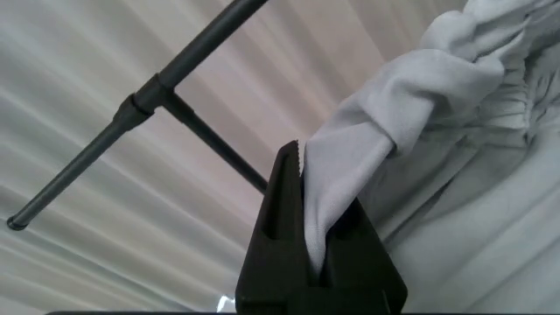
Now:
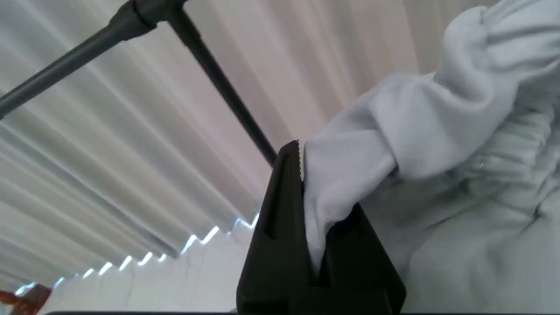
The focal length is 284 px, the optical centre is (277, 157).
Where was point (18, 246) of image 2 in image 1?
out of view
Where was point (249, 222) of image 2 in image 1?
hidden
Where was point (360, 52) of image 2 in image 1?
[345, 83]
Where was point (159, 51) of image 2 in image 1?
[160, 126]
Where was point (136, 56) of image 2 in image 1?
[141, 135]
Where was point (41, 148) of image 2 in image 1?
[64, 241]
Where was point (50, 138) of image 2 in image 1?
[71, 230]
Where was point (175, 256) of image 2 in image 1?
out of view
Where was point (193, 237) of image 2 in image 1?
[224, 298]
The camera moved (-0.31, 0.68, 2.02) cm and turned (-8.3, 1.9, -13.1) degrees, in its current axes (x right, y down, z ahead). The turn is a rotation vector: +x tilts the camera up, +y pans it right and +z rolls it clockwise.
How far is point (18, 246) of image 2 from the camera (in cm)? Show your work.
In image 1: out of view, so can't triangulate
Depth: about 174.6 cm
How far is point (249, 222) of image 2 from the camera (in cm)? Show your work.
In image 1: hidden, so can't triangulate
Depth: about 158.0 cm
